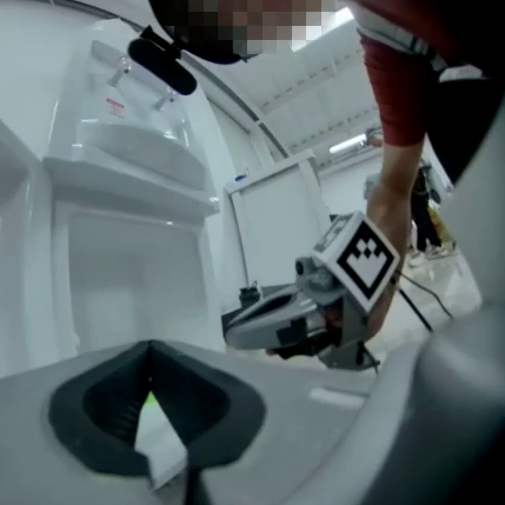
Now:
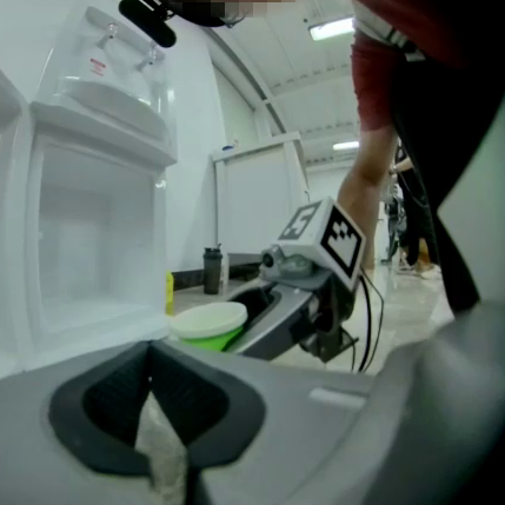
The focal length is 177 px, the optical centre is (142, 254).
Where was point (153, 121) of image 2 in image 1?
[192, 168]
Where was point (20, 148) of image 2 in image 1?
[35, 229]
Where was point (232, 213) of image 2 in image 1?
[258, 245]
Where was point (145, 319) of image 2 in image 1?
hidden
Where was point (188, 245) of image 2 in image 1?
[222, 287]
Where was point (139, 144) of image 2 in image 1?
[179, 198]
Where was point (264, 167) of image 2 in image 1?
[282, 192]
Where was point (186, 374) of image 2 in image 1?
on the gripper
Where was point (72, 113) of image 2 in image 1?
[102, 170]
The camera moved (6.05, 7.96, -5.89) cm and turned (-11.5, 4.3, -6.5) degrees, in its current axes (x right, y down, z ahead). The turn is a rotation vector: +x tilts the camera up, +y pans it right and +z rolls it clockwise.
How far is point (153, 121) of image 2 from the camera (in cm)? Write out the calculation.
In image 1: (192, 168)
Lens distortion: too large to triangulate
Depth ≈ 31.4 cm
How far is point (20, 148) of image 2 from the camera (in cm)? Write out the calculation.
In image 1: (35, 229)
Lens distortion: too large to triangulate
Depth ≈ 18.8 cm
